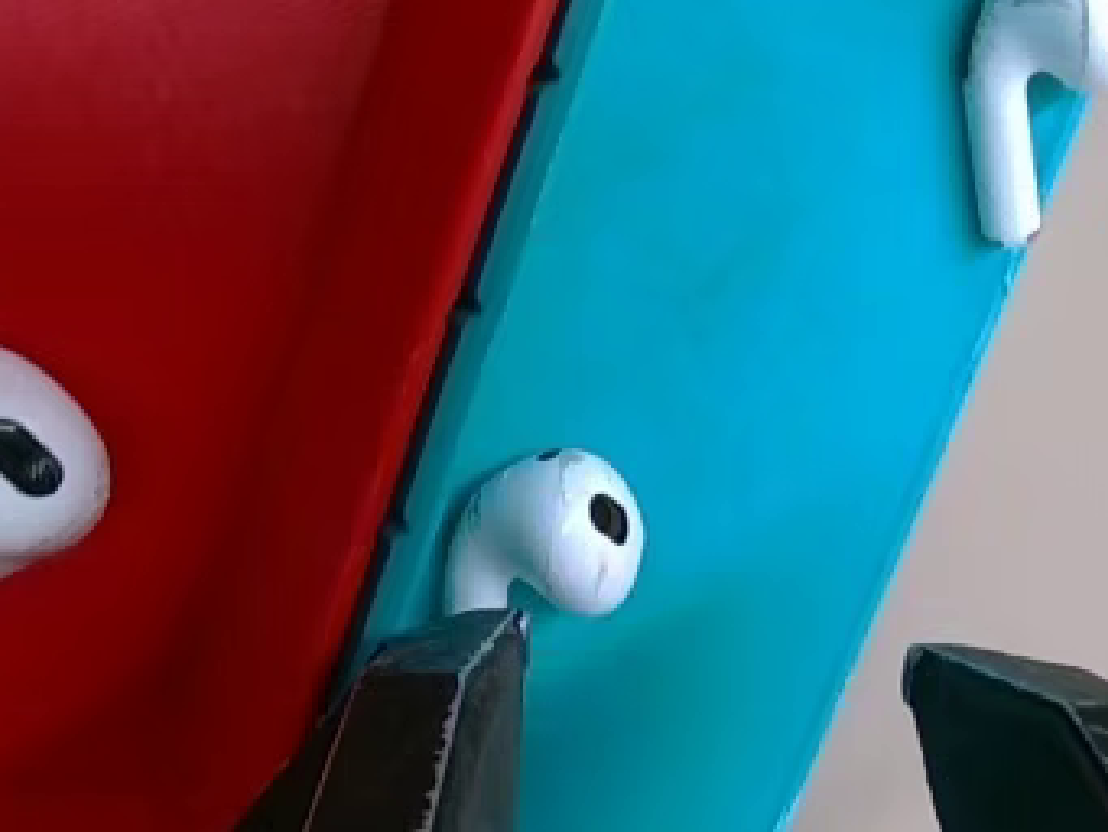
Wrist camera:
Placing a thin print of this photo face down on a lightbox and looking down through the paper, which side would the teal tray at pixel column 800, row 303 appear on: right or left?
left

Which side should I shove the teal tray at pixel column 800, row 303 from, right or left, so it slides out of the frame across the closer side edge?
left

